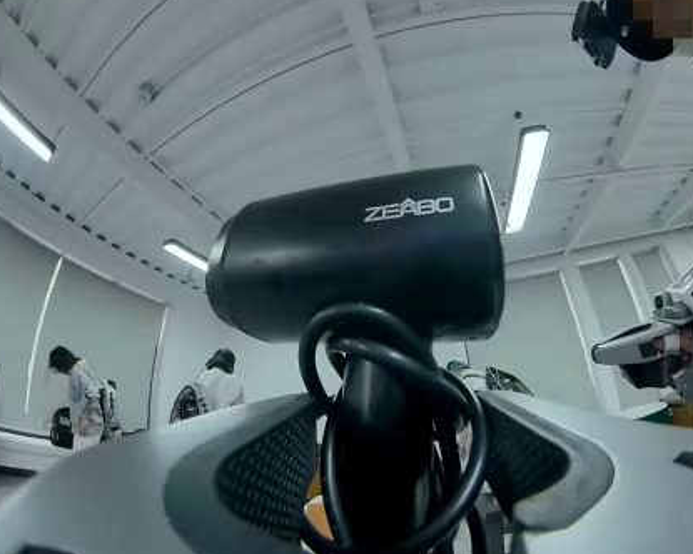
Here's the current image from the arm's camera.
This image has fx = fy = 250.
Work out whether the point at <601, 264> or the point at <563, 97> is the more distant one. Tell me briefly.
The point at <601, 264> is more distant.
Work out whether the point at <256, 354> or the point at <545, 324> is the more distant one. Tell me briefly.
The point at <256, 354> is more distant.
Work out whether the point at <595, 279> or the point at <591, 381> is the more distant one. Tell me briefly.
The point at <595, 279> is more distant.
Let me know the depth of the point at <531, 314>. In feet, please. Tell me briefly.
9.3 ft.
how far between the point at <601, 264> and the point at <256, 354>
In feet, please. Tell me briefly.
approx 18.9 ft
